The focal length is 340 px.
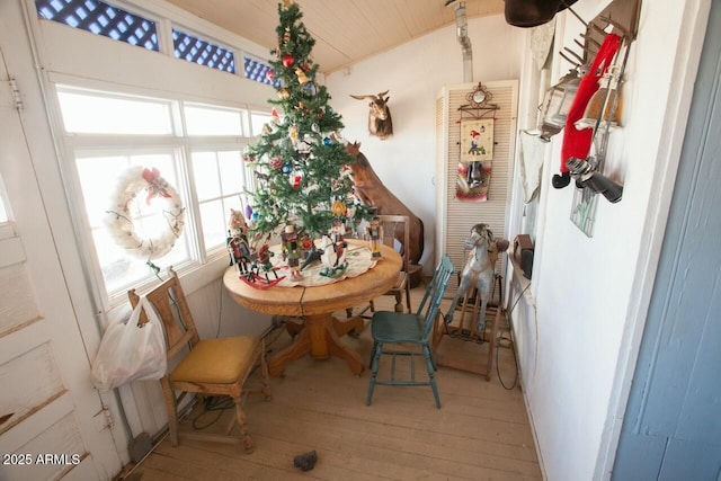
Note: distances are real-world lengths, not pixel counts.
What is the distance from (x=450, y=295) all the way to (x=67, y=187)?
10.4 ft

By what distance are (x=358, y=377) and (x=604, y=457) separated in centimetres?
159

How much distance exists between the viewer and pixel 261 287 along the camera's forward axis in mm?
2094

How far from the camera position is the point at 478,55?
345cm

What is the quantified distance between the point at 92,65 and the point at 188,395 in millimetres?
1943

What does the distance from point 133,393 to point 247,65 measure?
2.51m

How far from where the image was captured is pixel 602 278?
3.65 ft

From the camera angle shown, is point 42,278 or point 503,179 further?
point 503,179

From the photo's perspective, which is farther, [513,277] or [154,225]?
[513,277]

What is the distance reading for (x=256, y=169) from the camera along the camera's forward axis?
296 centimetres

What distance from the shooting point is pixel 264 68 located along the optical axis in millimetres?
3055

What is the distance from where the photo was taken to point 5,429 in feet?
4.33

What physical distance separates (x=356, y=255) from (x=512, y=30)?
107 inches

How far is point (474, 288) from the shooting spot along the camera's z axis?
2660 mm

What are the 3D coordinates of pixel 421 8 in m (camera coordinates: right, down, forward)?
(0.52, -1.98, 2.91)

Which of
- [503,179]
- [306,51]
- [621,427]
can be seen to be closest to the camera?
[621,427]

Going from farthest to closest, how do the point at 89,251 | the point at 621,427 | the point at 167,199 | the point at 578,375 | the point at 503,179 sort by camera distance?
the point at 503,179 > the point at 167,199 > the point at 89,251 > the point at 578,375 > the point at 621,427

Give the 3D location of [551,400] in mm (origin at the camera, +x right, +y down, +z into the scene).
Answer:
(911, 763, 1628)

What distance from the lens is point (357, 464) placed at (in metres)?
1.77

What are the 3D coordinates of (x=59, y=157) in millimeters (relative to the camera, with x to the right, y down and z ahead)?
(-1302, -360, 1475)

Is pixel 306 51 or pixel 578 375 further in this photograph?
pixel 306 51

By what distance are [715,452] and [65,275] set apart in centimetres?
242

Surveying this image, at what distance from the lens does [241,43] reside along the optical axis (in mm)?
2672
